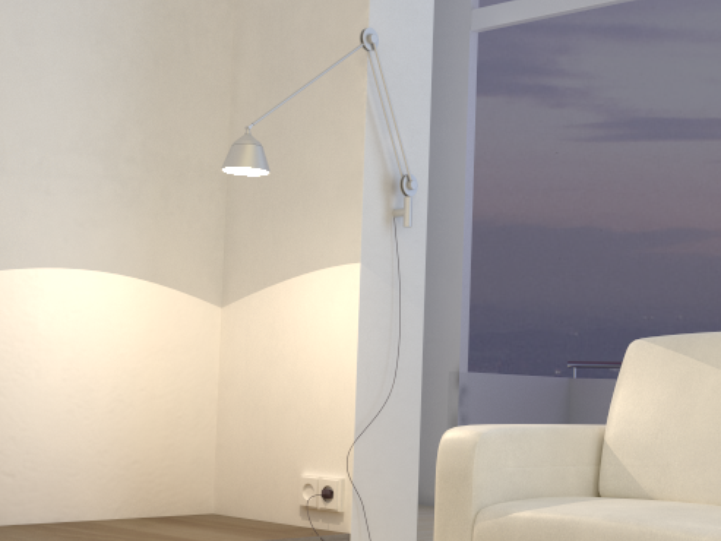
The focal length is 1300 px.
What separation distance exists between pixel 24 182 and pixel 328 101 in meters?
1.11

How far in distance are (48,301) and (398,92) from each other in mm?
1429

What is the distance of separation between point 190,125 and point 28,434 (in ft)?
4.34

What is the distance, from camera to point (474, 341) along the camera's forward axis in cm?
1077

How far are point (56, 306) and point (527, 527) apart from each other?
192 cm

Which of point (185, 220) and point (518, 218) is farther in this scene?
point (518, 218)

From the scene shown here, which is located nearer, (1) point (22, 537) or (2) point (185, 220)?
(1) point (22, 537)

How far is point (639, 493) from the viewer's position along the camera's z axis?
3636mm

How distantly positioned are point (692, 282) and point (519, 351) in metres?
1.51

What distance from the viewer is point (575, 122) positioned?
35.8ft

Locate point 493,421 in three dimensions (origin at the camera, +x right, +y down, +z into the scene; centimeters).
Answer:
(78, 89, 760)

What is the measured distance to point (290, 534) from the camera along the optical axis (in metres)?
4.28

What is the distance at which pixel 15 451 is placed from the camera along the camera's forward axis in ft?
13.9

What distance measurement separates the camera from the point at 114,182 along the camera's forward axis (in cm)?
458

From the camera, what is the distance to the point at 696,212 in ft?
35.4

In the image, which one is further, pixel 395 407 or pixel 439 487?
pixel 395 407

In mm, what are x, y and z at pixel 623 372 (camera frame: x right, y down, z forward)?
(770, 299, 3824)

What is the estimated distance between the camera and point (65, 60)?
444cm

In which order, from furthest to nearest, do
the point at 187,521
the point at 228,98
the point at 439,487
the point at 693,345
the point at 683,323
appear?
the point at 683,323, the point at 228,98, the point at 187,521, the point at 693,345, the point at 439,487

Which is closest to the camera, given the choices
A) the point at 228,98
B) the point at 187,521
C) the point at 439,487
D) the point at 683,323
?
the point at 439,487

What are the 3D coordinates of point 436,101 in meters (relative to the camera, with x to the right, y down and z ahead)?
(0.44, -0.99, 7.68)

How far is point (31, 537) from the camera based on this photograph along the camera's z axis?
391 centimetres

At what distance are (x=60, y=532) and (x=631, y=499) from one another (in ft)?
5.83
